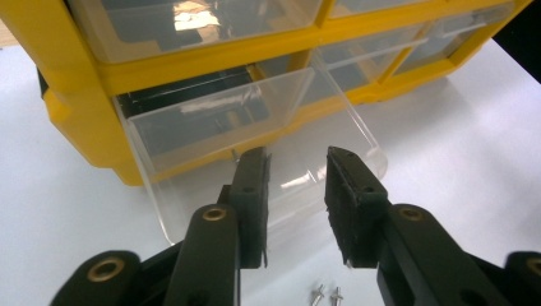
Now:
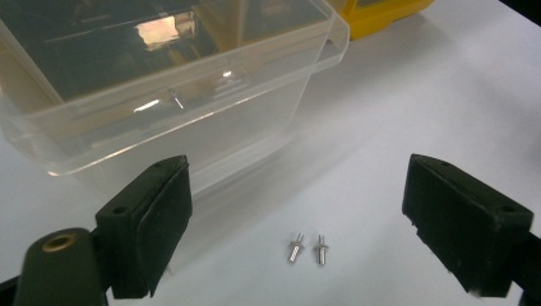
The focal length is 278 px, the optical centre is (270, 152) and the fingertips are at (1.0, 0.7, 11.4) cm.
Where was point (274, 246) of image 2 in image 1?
[301, 292]
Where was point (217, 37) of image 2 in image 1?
[269, 104]
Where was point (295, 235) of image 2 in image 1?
[318, 284]
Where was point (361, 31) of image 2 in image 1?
[391, 95]
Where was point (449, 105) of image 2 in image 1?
[458, 173]
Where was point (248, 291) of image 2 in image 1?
out of view
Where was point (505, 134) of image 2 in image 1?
[504, 206]
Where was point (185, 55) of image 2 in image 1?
[243, 122]
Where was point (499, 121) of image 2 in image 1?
[500, 193]
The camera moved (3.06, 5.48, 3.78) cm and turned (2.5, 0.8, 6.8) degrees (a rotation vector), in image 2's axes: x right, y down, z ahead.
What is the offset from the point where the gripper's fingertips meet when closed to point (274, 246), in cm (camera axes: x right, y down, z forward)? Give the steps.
In image 1: (301, 292)
Lens distortion: small
Corrected for the turn = (301, 292) rotated by (-2.5, -0.8, -6.8) degrees = (315, 303)
Parallax in y = 303 − 246 = 57 px
Pixels from centre = 303 − 152 = 151 px
Depth = (focal length × move down − pixels from centre × move ahead) ÷ parallax = (278 × 5.48 − 151 × 3.78) ÷ 57 = (1523.44 − 570.78) ÷ 57 = 952.66 ÷ 57 = 16.7 cm
Right of the camera = (x − centre x) × depth ÷ focal length = (274 − 270) × 16.7 ÷ 278 = 0.2 cm
Down from the camera = (y − centre y) × depth ÷ focal length = (246 − 152) × 16.7 ÷ 278 = 5.6 cm
From the fingertips = (right, down, depth) − fingertips = (0.2, 5.6, 16.7) − (1.0, 0.7, 11.4) = (-0.8, 4.9, 5.3) cm
Would the fingertips close on that exact spot? no
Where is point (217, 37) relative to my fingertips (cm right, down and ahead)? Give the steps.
In image 1: (269, 104)
Lens distortion: small
Corrected for the turn = (269, 104) rotated by (-2.5, -0.8, -6.8) degrees = (260, 117)
Parallax in y = 117 − 37 = 80 px
Pixels from centre = 117 − 152 = -35 px
Depth = (focal length × move down − pixels from centre × move ahead) ÷ parallax = (278 × 5.48 − (-35) × 3.78) ÷ 80 = (1523.44 − (-132.3)) ÷ 80 = 1655.74 ÷ 80 = 20.7 cm
Right of the camera = (x − centre x) × depth ÷ focal length = (217 − 270) × 20.7 ÷ 278 = -3.9 cm
Down from the camera = (y − centre y) × depth ÷ focal length = (37 − 152) × 20.7 ÷ 278 = -8.6 cm
From the fingertips = (right, down, depth) − fingertips = (-3.9, -8.6, 20.7) − (1.0, 0.7, 11.4) = (-4.9, -9.3, 9.3) cm
Would the fingertips close on that exact spot? no
